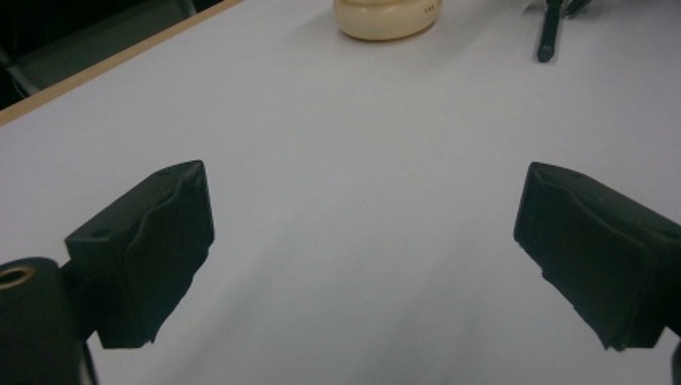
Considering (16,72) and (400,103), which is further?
(16,72)

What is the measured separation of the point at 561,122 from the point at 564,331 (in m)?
0.136

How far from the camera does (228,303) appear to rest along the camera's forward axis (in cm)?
16.0

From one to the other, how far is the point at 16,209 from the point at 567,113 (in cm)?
36.5

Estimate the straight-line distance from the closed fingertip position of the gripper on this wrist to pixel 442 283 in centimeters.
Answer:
6.5

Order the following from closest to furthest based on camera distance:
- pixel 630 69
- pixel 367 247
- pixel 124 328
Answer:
1. pixel 124 328
2. pixel 367 247
3. pixel 630 69

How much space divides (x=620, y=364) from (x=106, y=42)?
193.0cm

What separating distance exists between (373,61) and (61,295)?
28.8cm

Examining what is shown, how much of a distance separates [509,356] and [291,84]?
25.0 centimetres

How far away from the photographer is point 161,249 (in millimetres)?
72

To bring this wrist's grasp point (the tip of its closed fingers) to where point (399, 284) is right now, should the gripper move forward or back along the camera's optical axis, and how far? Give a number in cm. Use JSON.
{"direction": "forward", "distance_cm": 4.3}

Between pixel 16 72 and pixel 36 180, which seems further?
pixel 16 72

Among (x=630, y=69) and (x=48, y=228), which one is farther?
(x=630, y=69)

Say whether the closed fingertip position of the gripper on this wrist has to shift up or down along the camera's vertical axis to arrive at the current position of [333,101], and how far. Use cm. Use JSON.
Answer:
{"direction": "up", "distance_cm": 7.2}

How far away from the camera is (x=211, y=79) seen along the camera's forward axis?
324mm

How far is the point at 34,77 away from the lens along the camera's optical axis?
134.0 centimetres

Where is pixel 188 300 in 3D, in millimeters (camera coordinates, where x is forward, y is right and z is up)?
(164, -72, -51)

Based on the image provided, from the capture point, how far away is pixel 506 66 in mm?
267

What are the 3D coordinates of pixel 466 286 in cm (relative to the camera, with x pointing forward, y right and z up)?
(15.0, 5.4, -4.0)

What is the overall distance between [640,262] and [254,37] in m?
0.395

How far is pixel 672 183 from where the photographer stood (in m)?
0.171

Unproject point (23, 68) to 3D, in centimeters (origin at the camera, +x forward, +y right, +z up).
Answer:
(130.5, -119.5, 47.0)

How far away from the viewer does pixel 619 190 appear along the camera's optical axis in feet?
0.568

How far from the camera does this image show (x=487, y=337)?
13.4 centimetres

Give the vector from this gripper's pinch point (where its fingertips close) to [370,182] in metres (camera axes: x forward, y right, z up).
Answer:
(0.090, 0.007, 0.008)

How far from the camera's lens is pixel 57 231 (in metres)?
0.210

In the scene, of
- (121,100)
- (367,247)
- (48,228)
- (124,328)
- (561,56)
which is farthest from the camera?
(121,100)
